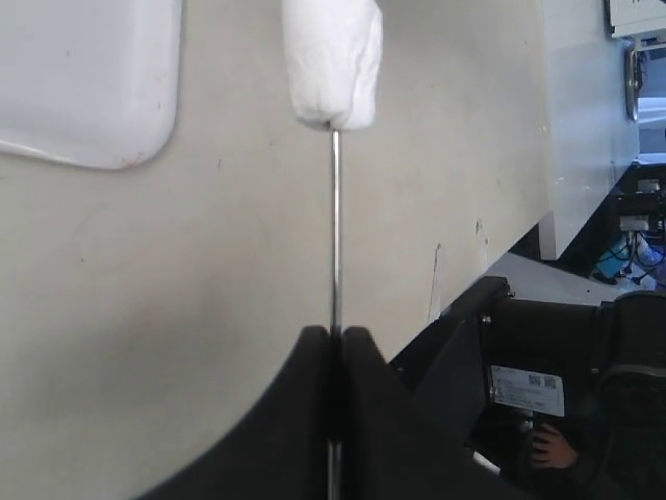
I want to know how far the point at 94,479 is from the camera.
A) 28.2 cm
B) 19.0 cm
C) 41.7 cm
B

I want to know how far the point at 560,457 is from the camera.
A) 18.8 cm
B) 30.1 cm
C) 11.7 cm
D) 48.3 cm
D

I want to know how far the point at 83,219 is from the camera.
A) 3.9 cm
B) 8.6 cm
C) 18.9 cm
C

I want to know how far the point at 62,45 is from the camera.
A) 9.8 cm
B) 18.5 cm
B

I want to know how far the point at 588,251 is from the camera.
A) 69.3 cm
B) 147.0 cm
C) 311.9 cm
B

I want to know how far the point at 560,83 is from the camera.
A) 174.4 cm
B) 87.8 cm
B

